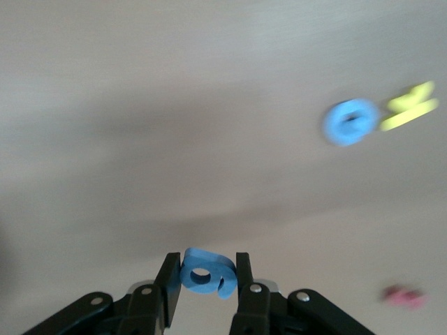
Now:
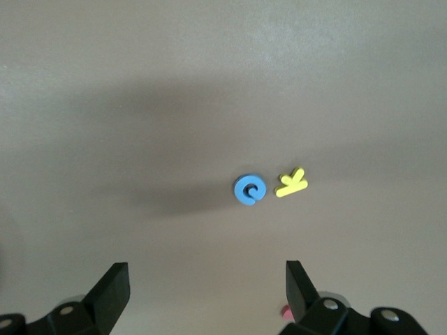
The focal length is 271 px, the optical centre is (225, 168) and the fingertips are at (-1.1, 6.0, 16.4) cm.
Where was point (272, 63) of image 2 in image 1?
out of view
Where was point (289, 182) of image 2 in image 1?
[411, 103]
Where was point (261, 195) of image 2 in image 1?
[366, 128]
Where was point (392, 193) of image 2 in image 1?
out of view
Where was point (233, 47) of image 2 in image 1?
out of view
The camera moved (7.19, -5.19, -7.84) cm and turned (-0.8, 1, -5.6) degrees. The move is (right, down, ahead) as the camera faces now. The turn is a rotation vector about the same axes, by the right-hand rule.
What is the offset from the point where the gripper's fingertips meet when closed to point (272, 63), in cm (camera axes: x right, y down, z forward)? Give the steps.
In image 1: out of view, so can't triangulate
Depth by eye: about 24.2 cm
Right of the camera: about 4.3 cm
Down from the camera: about -9.5 cm
Offset = (right, down, depth) - fingertips = (4.3, -9.5, 24.2) - (-1.1, 6.0, 16.4) = (5.4, -15.5, 7.8) cm
Is that point where the fingertips would close? no
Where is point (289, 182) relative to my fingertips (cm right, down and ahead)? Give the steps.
In image 1: (411, 103)
Lens distortion: small
Without the rotation = (411, 103) rotated by (0.8, -1, 5.6) degrees = (410, 118)
Disparity in x = 410 - 289 = 121 px
Pixels from centre = 410 - 225 = 185 px
Depth = (focal length * move right - pixels from centre * move ahead) / disparity = (271 * 7.19 - 185 * (-7.84)) / 121 = (1948.49 - (-1450.4)) / 121 = 3398.89 / 121 = 28.1 cm
Right of the camera = (x - centre x) * depth / focal length = (289 - 225) * 28.1 / 271 = 6.6 cm
Down from the camera = (y - centre y) * depth / focal length = (182 - 168) * 28.1 / 271 = 1.5 cm
Offset = (right, down, depth) - fingertips = (6.6, 1.5, 28.1) - (-1.1, 6.0, 16.4) = (7.7, -4.5, 11.7) cm
Is that point where the fingertips would close? no
